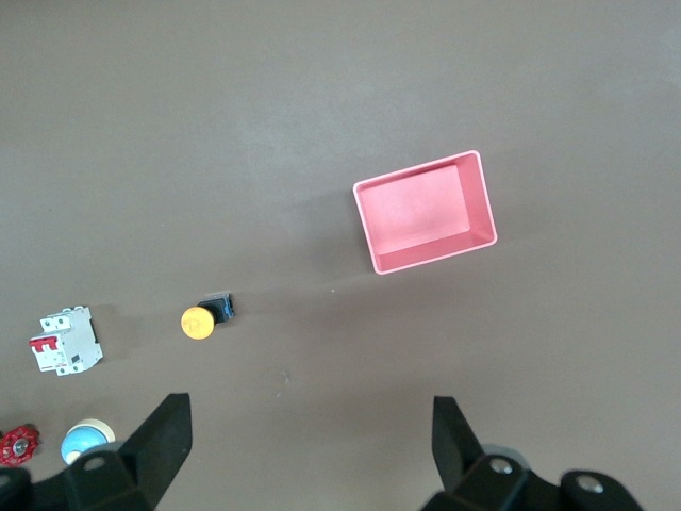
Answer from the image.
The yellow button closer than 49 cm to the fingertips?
yes
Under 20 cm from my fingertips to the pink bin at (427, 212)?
no
